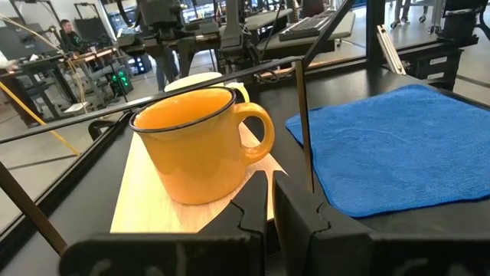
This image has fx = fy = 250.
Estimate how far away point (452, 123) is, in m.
0.360
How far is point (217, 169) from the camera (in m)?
0.242
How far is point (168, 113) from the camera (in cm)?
28.2
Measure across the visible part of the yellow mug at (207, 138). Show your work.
Real size ~ 12.2 cm
Edge pixels: (156, 167), (262, 108)
Size in the image = sqrt((262 - 156)**2 + (167 - 108)**2) = 121 px
